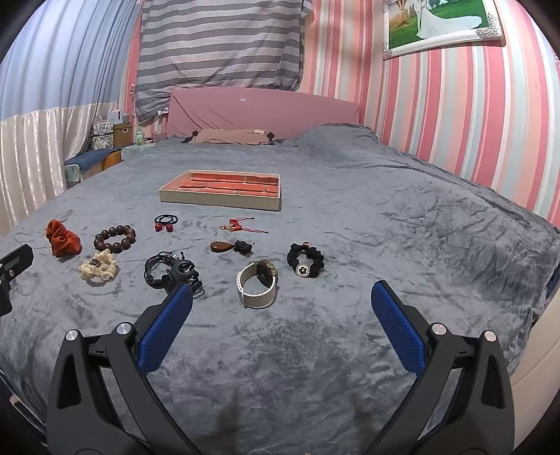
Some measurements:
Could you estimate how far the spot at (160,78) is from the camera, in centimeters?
~160.5 centimeters.
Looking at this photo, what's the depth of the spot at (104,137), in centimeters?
~152.3 centimeters.
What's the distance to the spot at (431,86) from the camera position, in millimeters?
~988 millimeters.
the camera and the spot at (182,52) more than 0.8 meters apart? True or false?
True.
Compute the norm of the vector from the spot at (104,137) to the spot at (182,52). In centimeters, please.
~116.2 centimeters.
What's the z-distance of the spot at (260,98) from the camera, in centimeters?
~186.9 centimeters.
